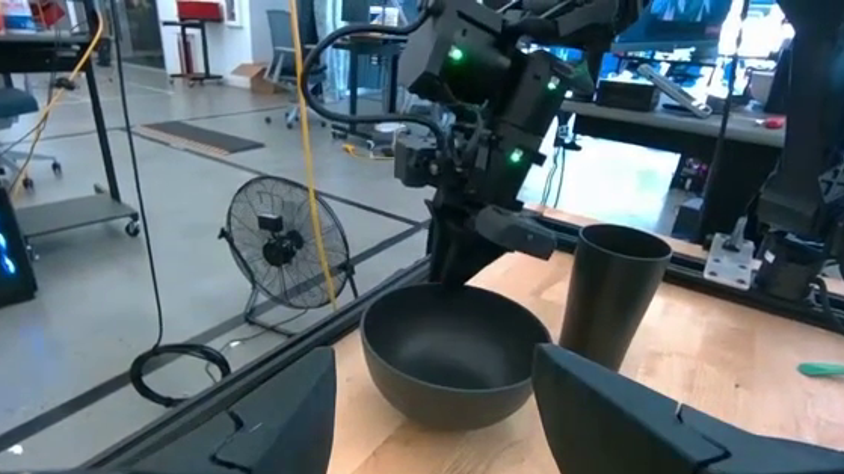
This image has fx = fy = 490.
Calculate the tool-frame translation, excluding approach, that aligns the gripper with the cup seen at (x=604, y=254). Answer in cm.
Move 17.1 centimeters to the right and 6.5 centimeters down.
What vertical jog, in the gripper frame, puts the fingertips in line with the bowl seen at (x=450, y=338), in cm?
Go 15.1 centimeters down.
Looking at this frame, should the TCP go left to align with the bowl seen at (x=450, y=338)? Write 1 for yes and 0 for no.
0
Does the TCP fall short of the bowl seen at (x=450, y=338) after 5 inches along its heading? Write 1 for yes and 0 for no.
1
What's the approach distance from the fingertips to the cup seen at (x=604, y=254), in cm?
29.2 centimeters in the pointing direction.
